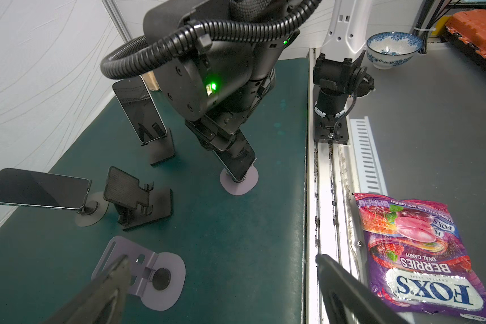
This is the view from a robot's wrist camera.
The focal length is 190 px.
Can you see if the round-based stand near (236, 188) is left of the fingertips? Return a boolean.
false
Along the approach vector, what's the offset from the TCP to the round-based stand near (236, 188)?
about 0.28 m
